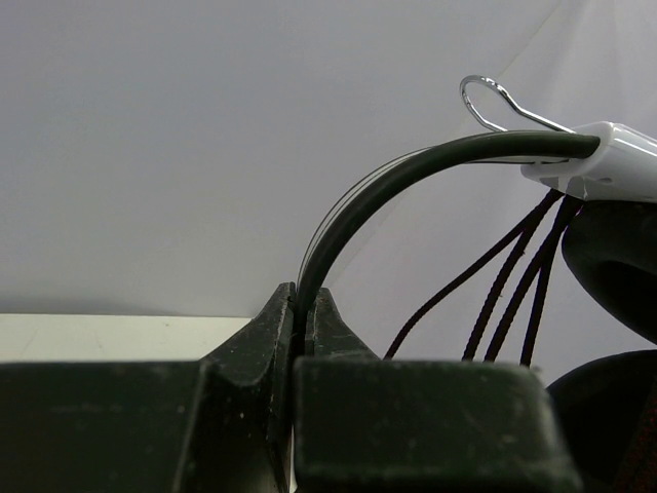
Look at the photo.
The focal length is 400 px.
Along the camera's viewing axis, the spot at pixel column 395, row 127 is 75.1 cm out.
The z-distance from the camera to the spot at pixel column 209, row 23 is 48.1 cm.
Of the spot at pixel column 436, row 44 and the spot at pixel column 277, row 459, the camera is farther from the spot at pixel column 436, row 44.
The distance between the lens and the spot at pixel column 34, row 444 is 3.1 cm.
